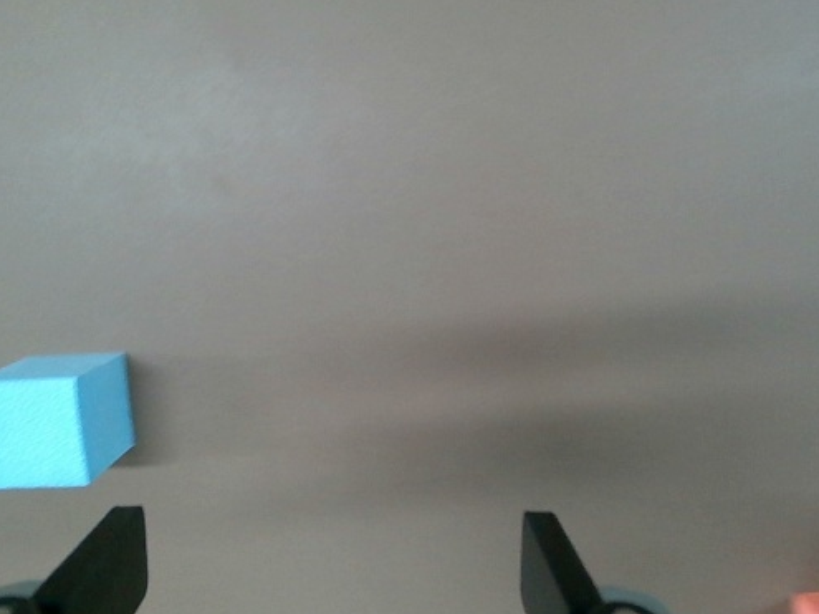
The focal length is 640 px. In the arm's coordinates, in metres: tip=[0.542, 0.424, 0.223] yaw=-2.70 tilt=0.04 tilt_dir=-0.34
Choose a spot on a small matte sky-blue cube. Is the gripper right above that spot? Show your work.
Small matte sky-blue cube: at (52, 424)
Where the gripper would land: (370, 356)
Gap right in the image ≈ -0.165 m
Gap up in the image ≈ -0.022 m
Image right, in the arm's axes = (cos(yaw), sin(yaw)) = (cos(-2.70), sin(-2.70)) = (-0.904, -0.427)
Image up, in the arm's axes = (-sin(yaw), cos(yaw)) = (0.427, -0.904)
Move = gap right · image right + gap up · image up = -0.165 · (-0.904, -0.427) + (-0.022) · (0.427, -0.904) = (0.140, 0.090) m
New position = tip + move = (0.542, 0.424) + (0.140, 0.090) = (0.682, 0.514) m
Length of the move = √(0.140² + 0.090²) = 0.166 m
Lined up (within 0.02 m)? 0.166 ≥ 0.02, so no
